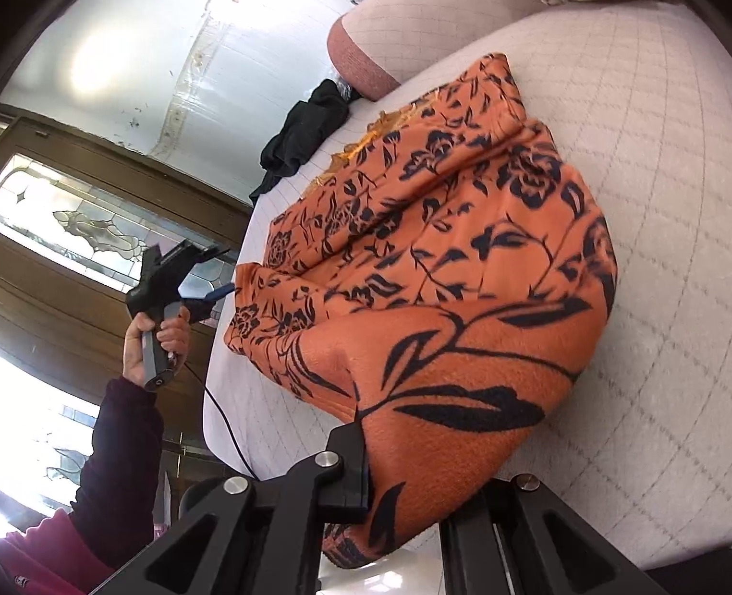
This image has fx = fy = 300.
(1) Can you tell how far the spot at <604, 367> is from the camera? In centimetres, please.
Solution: Roughly 10.0cm.
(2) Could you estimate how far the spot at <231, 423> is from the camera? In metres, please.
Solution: About 0.409m from the camera.
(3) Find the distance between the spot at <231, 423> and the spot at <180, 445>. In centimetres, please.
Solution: roughly 71.2cm
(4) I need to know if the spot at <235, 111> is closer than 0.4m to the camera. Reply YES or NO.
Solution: NO.
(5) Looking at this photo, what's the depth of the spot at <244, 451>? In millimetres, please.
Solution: Its depth is about 339mm.
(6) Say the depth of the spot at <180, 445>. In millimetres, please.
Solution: The camera is 829mm from the spot at <180, 445>.
